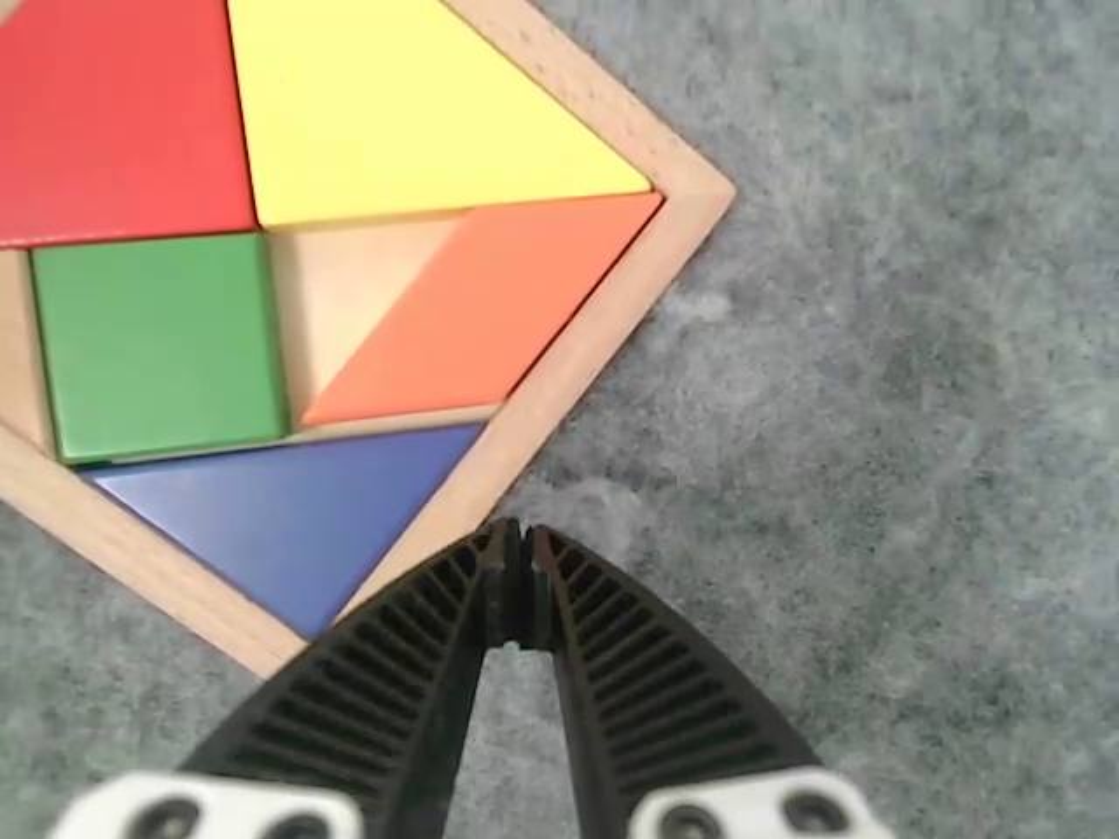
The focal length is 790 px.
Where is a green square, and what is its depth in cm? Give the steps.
Location: (158, 343)
Edges: (148, 239), (173, 453)
Size in the image = √((173 − 148)² + (453 − 239)²) = 215 px
Real size ≈ 3.6 cm
Distance from the camera = focal length × real size ÷ size in the image = 790 × 3.6 ÷ 215 = 13.2 cm
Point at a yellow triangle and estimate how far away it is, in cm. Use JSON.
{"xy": [385, 105], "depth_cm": 14.1}
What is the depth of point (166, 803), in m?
0.072
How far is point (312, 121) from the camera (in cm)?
13.9
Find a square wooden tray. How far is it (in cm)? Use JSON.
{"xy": [588, 350], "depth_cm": 14.8}
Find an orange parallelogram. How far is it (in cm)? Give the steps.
Location: (492, 296)
Edges: (425, 265), (538, 356)
Size in the image = √((538 − 425)² + (356 − 265)²) = 145 px
Real size ≈ 2.6 cm
Distance from the camera = focal length × real size ÷ size in the image = 790 × 2.6 ÷ 145 = 14.2 cm
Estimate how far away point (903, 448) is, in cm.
16.6
